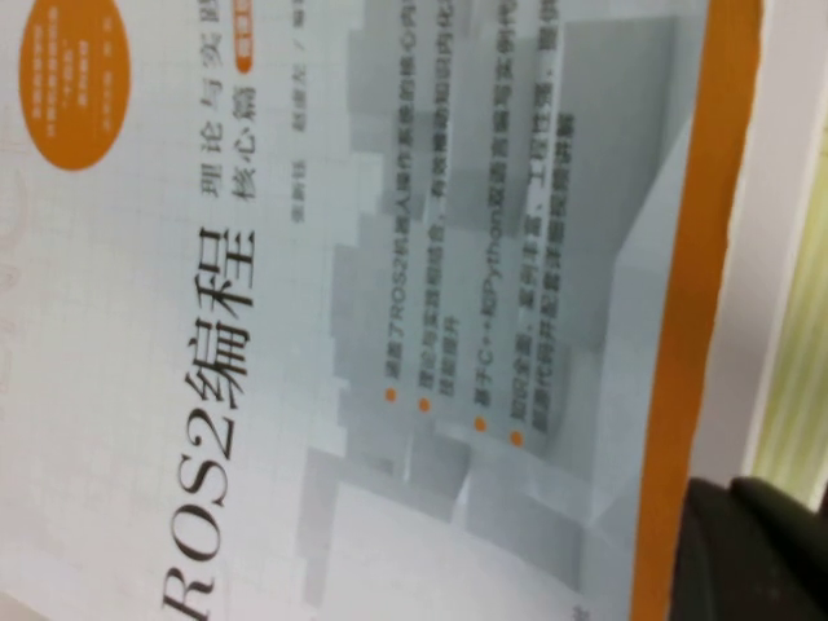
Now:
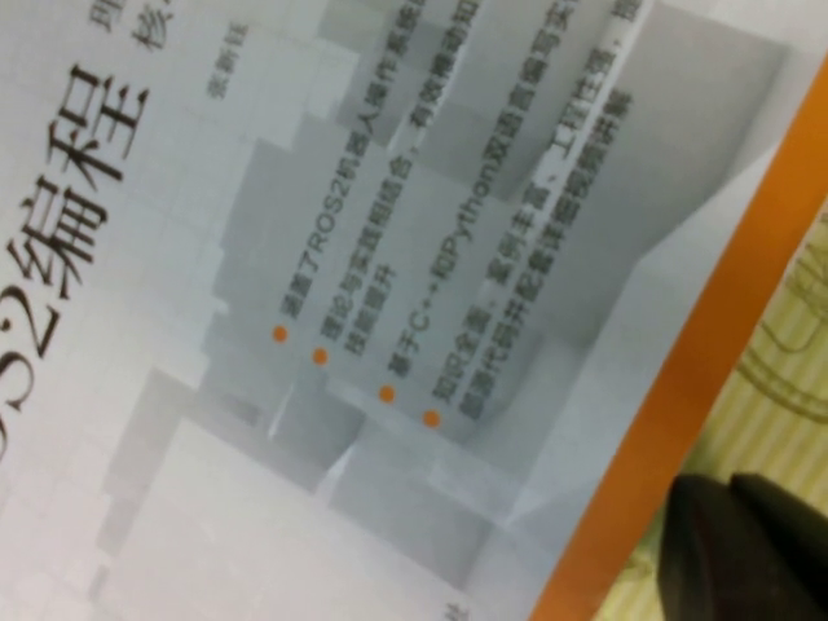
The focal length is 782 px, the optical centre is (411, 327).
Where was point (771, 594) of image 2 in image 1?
on the gripper
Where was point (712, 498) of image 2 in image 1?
on the gripper
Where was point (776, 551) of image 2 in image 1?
on the gripper
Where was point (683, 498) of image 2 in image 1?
on the gripper
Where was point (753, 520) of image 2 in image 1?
on the gripper
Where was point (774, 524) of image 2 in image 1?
on the gripper
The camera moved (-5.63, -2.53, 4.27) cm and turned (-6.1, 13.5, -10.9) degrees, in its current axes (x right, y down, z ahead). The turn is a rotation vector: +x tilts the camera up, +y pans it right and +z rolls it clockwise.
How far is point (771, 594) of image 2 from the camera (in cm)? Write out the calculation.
In image 1: it moves with the camera, so can't triangulate
Depth ≈ 8.4 cm
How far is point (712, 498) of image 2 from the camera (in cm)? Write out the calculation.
In image 1: it moves with the camera, so can't triangulate
Depth ≈ 10.7 cm
